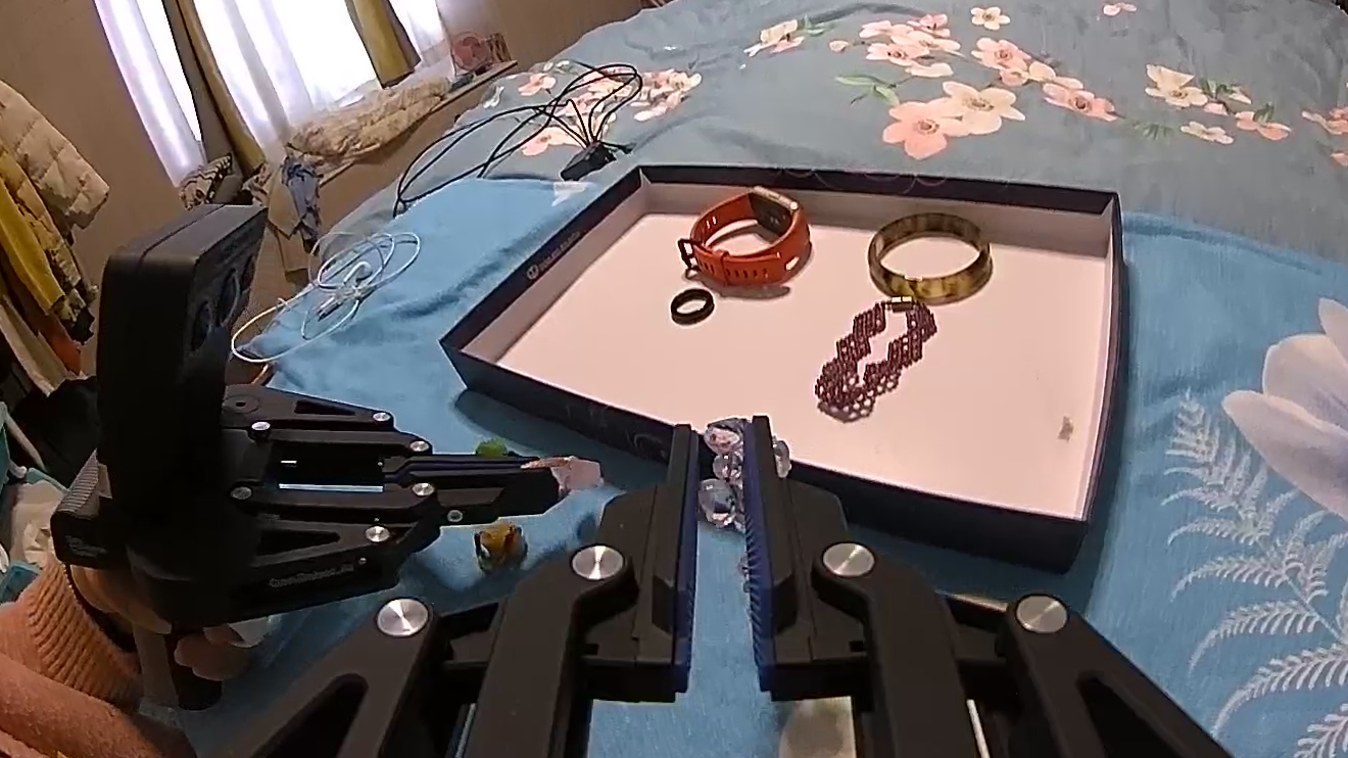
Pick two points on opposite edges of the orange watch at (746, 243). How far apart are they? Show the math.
Real span ≈ 6.7 cm
Edges: (689, 267), (806, 219)
Span in the image = sqrt((806 - 689)^2 + (267 - 219)^2) = 126 px
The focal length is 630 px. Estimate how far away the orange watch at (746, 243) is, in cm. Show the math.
Depth = focal length * real span / span in the image = 630 * 6.7 / 126 = 33.5 cm
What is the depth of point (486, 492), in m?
0.194
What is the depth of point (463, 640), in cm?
6.8
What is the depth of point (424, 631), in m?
0.061
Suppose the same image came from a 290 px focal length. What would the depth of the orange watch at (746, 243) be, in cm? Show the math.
Depth = focal length * real span / span in the image = 290 * 6.7 / 126 = 15.4 cm
